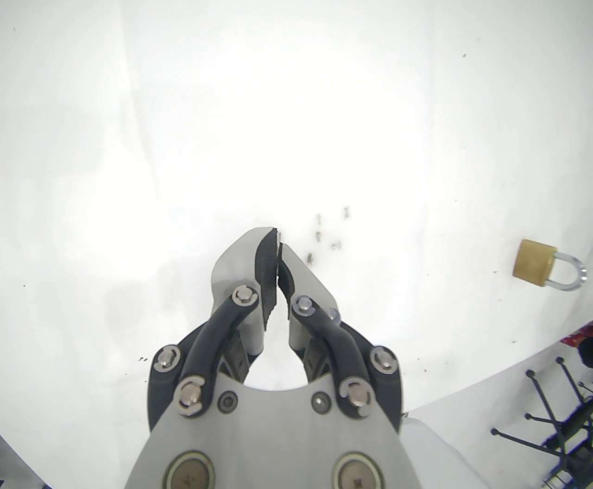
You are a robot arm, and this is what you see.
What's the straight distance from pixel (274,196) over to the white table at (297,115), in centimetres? 5 centimeters
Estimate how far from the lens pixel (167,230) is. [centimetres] 15 centimeters
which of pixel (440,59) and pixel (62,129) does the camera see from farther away pixel (440,59)
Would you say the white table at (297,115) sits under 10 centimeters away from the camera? no
